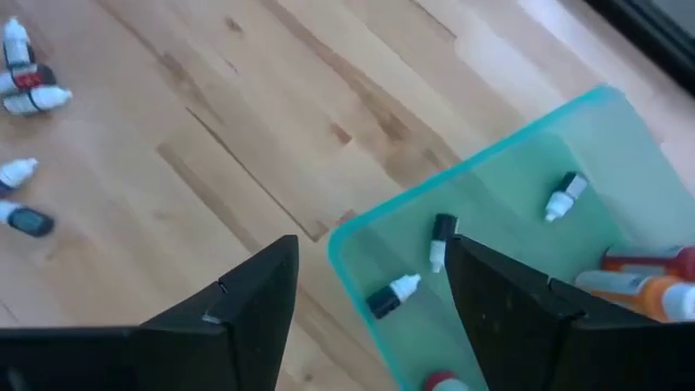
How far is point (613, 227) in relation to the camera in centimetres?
31.8

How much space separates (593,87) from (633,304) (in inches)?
8.32

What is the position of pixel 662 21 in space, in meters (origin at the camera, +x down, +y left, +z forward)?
(-0.167, -0.307, 0.340)

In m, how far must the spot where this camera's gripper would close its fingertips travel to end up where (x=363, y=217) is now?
0.198

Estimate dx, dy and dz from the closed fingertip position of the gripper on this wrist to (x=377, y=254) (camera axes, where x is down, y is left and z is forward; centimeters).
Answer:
(3.4, -1.6, 19.4)

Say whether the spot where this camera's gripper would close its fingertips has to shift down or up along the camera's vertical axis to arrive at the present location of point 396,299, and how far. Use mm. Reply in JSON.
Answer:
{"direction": "down", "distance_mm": 67}

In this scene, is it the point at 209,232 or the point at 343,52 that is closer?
the point at 209,232

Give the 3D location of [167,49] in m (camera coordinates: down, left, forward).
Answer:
(-0.132, 0.163, 0.321)

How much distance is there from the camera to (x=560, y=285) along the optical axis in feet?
0.245

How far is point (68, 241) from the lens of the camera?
289 mm

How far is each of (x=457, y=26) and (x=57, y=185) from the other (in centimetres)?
38.9

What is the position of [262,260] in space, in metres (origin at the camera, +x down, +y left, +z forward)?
(0.016, 0.020, 0.086)

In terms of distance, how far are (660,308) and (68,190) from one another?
447mm

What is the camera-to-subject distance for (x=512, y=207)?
31.6 centimetres

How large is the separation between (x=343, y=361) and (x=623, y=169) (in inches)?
12.18

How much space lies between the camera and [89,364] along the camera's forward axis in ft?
0.115

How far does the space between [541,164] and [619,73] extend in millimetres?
130

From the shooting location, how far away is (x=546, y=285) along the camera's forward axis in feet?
0.243

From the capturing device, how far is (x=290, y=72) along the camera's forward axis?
1.066 ft

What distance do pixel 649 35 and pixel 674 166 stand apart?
129 millimetres

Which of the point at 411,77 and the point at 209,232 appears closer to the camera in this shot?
the point at 209,232

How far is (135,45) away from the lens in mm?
320

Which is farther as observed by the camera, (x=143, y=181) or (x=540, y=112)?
(x=540, y=112)

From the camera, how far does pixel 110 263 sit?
288mm

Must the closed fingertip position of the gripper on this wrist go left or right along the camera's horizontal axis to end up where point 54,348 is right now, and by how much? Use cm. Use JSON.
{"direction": "left", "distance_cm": 3.9}
